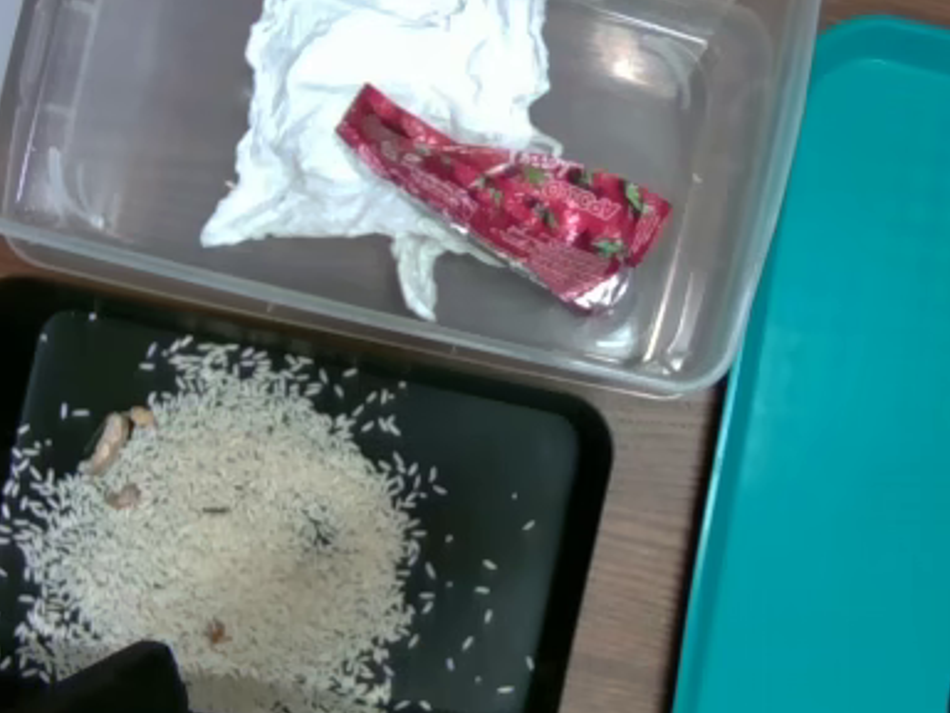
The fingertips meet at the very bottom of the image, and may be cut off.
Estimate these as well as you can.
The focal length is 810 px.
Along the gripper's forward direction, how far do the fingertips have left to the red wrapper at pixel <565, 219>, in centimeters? 27 centimeters.
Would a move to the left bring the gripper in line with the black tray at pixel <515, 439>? Yes.
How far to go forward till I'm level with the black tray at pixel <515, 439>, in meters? 0.26 meters.
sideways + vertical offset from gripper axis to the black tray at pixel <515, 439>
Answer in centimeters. Left by 3 centimeters, down by 11 centimeters.
